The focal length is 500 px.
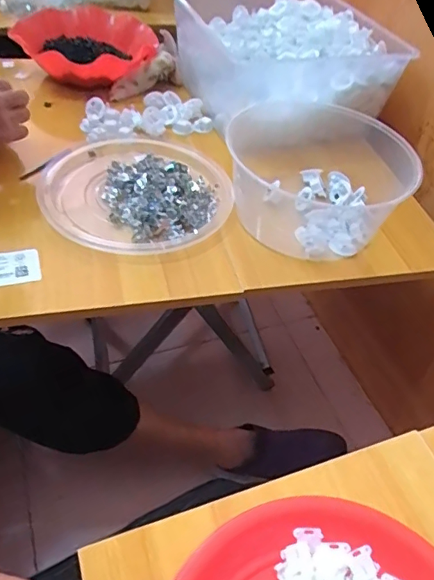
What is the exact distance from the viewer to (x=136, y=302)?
51.3cm

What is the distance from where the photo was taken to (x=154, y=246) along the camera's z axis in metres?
0.563

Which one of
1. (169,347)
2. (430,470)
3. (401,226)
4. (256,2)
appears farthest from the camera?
(169,347)

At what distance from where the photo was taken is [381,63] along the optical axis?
0.728 meters

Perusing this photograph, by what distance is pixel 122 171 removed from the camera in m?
0.659

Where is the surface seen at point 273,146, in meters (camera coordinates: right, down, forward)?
(0.084, -0.213, 0.731)

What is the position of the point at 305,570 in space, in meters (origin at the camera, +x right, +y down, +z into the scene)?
(0.062, 0.195, 0.346)

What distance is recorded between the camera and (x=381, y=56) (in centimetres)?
73.3

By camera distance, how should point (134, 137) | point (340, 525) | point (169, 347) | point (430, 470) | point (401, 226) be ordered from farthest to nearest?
1. point (169, 347)
2. point (134, 137)
3. point (401, 226)
4. point (430, 470)
5. point (340, 525)

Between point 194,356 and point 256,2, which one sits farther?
point 194,356

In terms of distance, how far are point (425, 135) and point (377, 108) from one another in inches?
3.35

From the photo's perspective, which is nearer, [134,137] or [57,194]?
[57,194]

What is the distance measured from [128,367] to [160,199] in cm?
39.5

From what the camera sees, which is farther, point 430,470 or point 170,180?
point 170,180

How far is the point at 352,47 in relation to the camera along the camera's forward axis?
0.736 m

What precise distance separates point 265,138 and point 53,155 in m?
0.295

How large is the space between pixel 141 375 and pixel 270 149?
70.7cm

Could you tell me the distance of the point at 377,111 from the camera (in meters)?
0.782

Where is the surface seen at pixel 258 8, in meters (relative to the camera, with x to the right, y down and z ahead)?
(0.074, -0.498, 0.871)

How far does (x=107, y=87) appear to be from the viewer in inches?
33.20

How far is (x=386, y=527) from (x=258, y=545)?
95 millimetres

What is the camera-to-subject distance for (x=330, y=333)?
1.158m

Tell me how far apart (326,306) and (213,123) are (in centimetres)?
54.2
